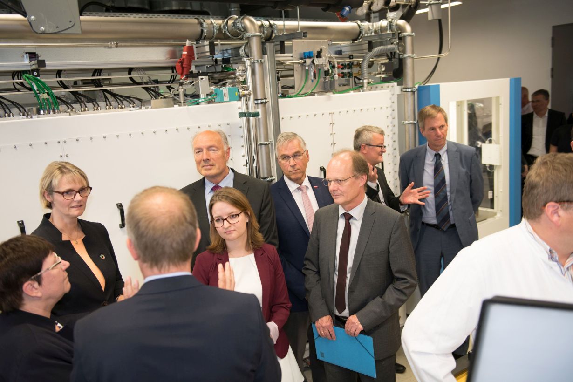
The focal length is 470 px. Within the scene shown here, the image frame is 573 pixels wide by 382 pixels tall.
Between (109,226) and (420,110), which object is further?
(420,110)

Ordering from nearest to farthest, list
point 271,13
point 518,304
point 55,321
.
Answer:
point 518,304
point 55,321
point 271,13

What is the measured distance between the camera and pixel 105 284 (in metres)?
2.01

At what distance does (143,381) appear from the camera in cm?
105

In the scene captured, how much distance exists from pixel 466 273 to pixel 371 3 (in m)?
2.89

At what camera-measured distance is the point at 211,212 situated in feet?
6.66

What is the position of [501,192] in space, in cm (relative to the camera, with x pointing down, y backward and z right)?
(1, -426, 193)

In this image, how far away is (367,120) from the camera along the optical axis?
12.0ft

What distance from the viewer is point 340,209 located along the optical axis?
7.22 ft

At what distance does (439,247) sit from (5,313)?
245 cm

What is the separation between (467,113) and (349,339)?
274cm

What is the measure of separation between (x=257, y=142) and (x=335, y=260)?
118cm

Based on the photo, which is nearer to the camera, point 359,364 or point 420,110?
point 359,364

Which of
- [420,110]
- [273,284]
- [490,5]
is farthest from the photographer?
[490,5]

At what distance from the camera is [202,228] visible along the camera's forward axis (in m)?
2.38

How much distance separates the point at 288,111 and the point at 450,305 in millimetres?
2222

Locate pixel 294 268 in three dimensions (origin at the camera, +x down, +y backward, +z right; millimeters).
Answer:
(412, -2516, 41)

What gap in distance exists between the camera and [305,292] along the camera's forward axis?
237 centimetres

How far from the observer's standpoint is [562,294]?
4.05 feet

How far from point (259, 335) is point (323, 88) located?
8.54 feet

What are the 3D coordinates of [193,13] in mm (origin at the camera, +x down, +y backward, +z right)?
(-1570, -4199, -827)

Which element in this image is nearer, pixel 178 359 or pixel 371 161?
pixel 178 359

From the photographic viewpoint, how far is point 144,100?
3189 mm
